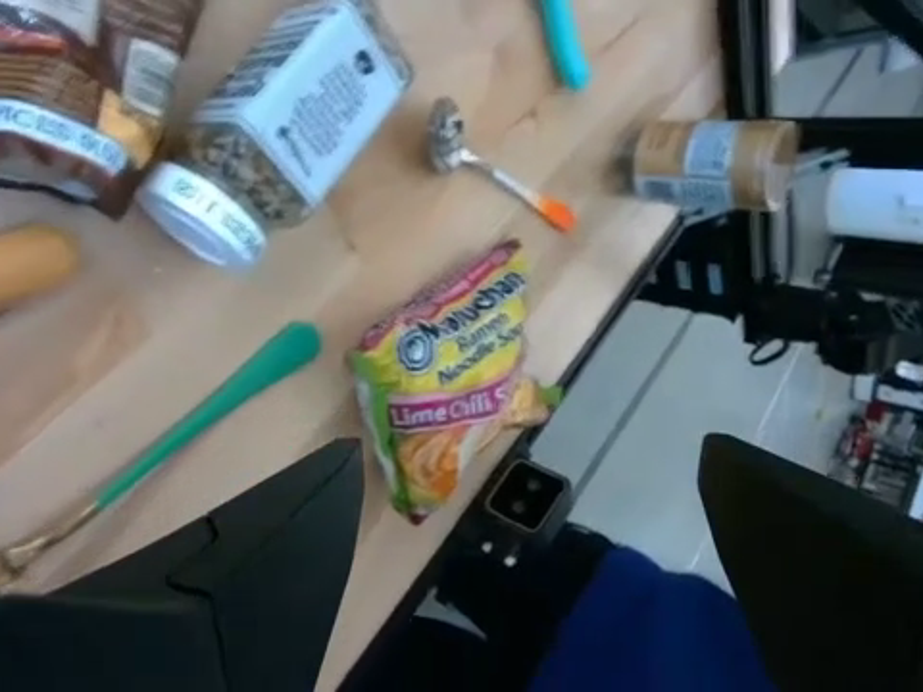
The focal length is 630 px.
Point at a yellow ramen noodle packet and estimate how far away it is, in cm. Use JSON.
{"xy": [445, 391], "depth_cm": 30.0}
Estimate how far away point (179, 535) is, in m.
0.07
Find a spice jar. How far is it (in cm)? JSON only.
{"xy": [287, 122], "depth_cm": 21.1}
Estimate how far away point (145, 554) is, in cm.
6.6
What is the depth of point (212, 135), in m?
0.20
